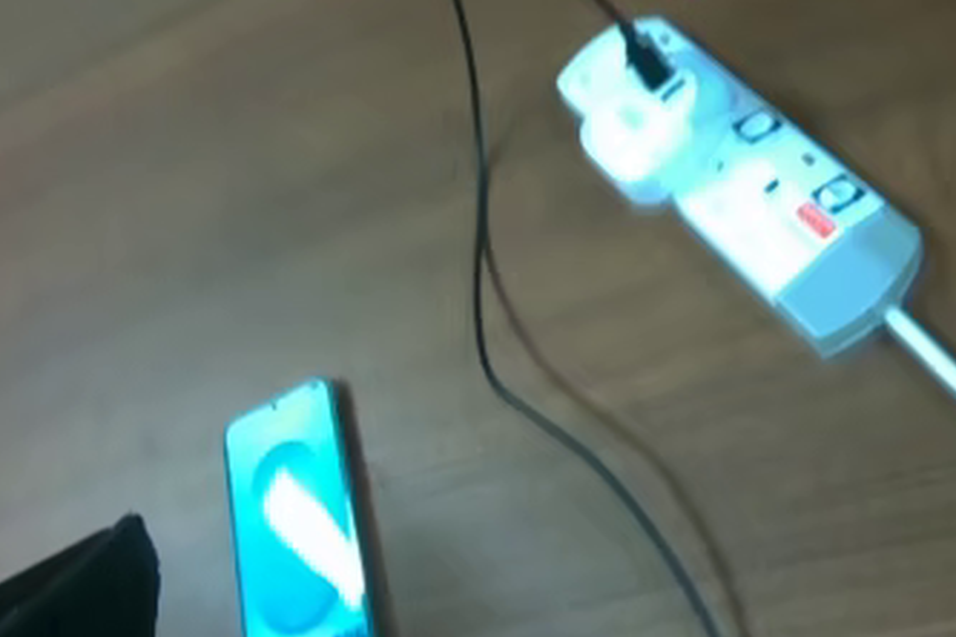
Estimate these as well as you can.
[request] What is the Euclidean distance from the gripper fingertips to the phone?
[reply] 39.6 centimetres
